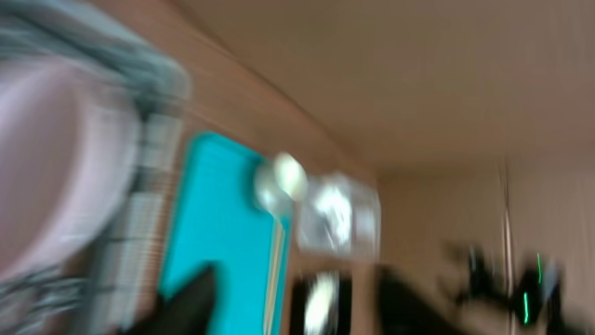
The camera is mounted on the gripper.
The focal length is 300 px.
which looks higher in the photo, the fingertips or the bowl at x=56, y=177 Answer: the bowl at x=56, y=177
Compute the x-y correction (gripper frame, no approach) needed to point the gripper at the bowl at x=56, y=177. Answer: left 19.6 centimeters, down 4.1 centimeters
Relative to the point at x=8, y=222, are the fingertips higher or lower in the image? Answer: lower
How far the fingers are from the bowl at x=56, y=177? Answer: about 24.7 centimeters
